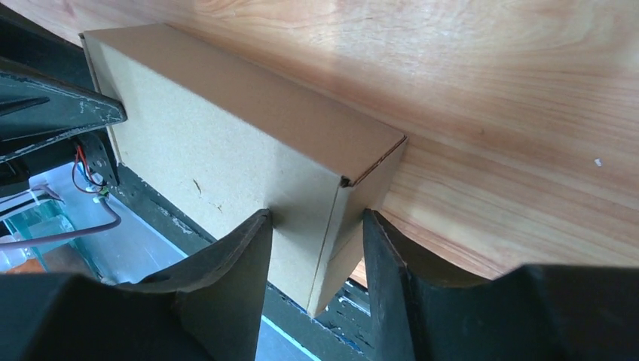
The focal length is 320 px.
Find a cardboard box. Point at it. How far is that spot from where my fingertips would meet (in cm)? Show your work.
Where the fingertips would meet: pixel (303, 217), depth ≈ 14.9 cm
Cardboard box: pixel (236, 141), depth ≈ 13.9 cm
Forward = object depth - fingertip depth = 13.9 - 14.9 = -1.0 cm
Right of the fingertips ≈ -2.8 cm
Down from the fingertips ≈ -3.4 cm
Straight-line distance = √(forward² + right² + down²) = √((-1.0)² + (-2.8)² + (-3.4)²) = 4.5 cm
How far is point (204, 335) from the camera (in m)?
0.062
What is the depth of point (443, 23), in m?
0.116
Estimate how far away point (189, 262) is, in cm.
8.6
